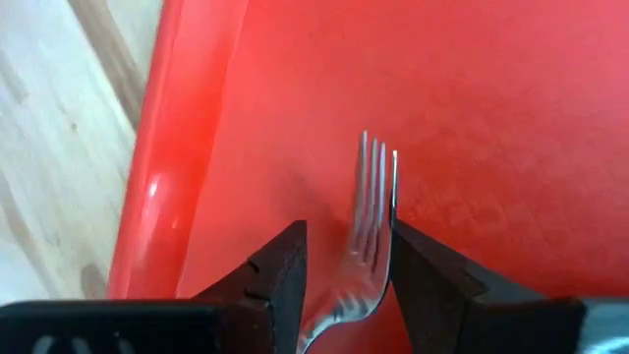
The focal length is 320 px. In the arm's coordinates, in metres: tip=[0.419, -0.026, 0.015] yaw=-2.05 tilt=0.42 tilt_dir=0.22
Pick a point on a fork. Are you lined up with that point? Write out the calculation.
Fork: at (366, 231)
Where the gripper would land: (357, 225)
Error right in the image ≈ 0.003 m
Error up in the image ≈ -0.002 m
Image right, in the arm's axes = (cos(yaw), sin(yaw)) = (cos(-2.05), sin(-2.05)) = (-0.461, -0.887)
Image up, in the arm's axes = (-sin(yaw), cos(yaw)) = (0.887, -0.461)
Move = error right × image right + error up × image up = 0.003 × (-0.461, -0.887) + (-0.002) × (0.887, -0.461) = (-0.003, -0.002) m
New position = tip + move = (0.419, -0.026) + (-0.003, -0.002) = (0.416, -0.028) m
Length of the move = √((-0.003)² + (-0.002)²) = 0.004 m
Lined up (within 0.02 m)? 0.004 < 0.02, so yes
